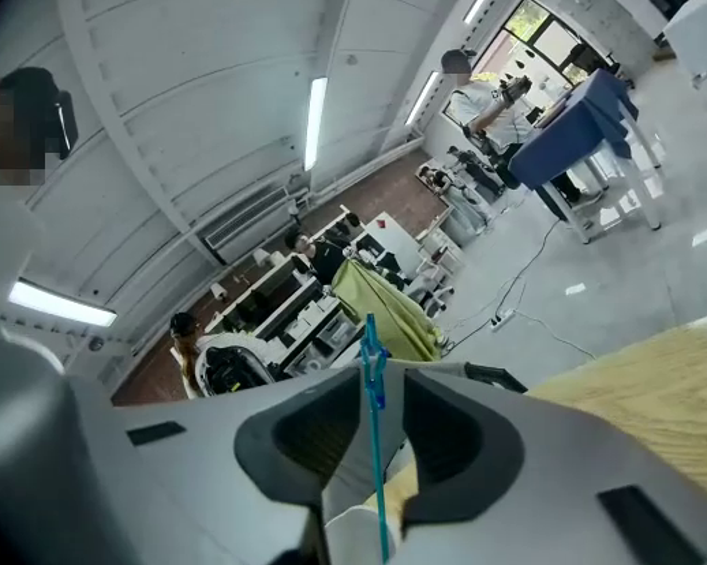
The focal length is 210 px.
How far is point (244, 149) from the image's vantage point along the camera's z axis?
2.034 m

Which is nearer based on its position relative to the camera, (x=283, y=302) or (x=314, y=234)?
(x=283, y=302)

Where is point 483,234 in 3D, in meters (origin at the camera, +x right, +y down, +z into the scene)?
(2.347, -0.866, 3.209)

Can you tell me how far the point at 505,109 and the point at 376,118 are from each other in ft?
9.711

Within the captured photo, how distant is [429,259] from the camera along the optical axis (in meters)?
2.803

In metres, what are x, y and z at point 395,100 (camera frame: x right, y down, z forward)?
(0.670, -3.384, 2.962)

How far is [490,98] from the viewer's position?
37.75 inches

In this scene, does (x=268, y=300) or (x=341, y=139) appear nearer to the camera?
(x=268, y=300)

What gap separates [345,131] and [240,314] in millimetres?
3234

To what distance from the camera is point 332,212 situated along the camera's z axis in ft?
12.947

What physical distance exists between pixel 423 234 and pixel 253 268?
3086 mm

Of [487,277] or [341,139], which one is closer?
[487,277]

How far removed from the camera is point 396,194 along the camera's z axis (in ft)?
14.490

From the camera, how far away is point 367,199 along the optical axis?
420.3 centimetres

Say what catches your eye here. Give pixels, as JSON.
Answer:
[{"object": "cup", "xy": [352, 542]}, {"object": "stick", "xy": [376, 440]}]

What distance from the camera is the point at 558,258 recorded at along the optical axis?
1188 millimetres

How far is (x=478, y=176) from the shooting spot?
422.6 centimetres

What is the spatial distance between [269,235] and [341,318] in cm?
198.4
